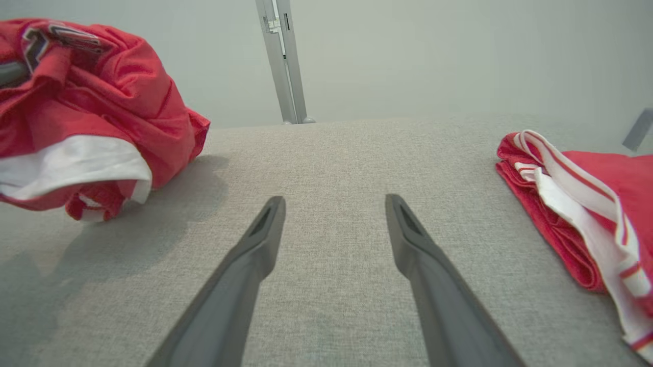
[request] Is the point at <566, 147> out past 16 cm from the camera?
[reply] Yes
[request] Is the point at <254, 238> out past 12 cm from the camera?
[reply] No
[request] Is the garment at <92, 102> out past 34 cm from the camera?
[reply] No
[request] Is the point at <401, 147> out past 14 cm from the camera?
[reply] Yes
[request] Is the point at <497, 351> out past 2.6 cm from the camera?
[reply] Yes
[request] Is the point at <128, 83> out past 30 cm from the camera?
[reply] No
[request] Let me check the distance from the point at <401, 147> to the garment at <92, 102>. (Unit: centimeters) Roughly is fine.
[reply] 29
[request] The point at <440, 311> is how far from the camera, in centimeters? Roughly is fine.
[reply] 6
